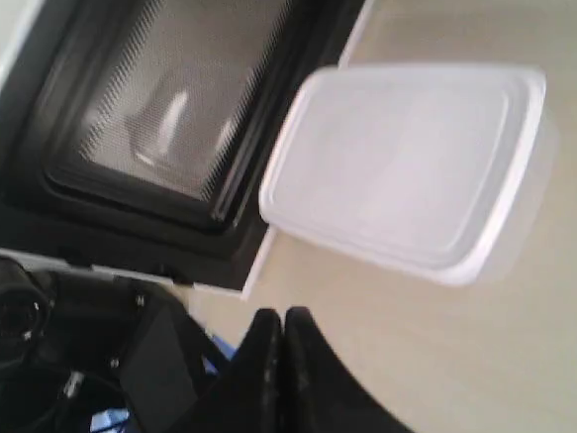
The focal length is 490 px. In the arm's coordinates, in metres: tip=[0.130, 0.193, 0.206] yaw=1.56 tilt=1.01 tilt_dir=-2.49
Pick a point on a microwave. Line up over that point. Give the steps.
Microwave: at (122, 141)
Going straight down, the gripper lands at: (557, 382)
Gap right in the image: about -0.218 m
Gap up in the image: about 0.165 m
Image right, in the arm's axes = (cos(yaw), sin(yaw)) = (cos(1.56), sin(1.56)) = (0.011, 1.000)
Image up, in the arm's axes = (-sin(yaw), cos(yaw)) = (-1.000, 0.011)
Move = gap right * image right + gap up * image up = -0.218 * (0.011, 1.000) + 0.165 * (-1.000, 0.011) = (-0.167, -0.216) m
Goal = tip + move = (0.130, 0.193) + (-0.167, -0.216) = (-0.037, -0.023) m
Length of the move = sqrt((-0.167)^2 + (-0.216)^2) = 0.273 m
Lined up to begin with (within 0.02 m)? 0.273 >= 0.02, so no
